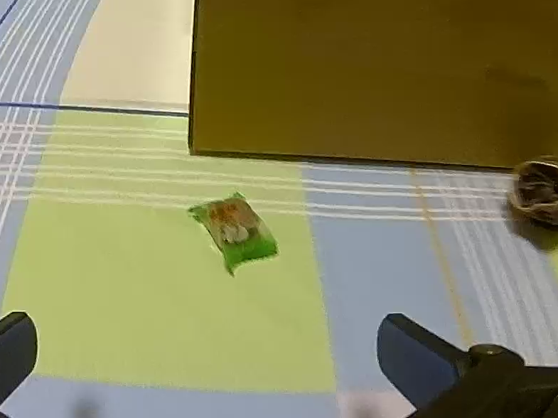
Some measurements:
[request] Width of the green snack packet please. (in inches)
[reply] 1.0 inches
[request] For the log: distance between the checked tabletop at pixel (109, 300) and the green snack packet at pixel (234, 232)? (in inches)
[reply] 2.6 inches
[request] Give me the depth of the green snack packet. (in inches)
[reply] 9.7 inches
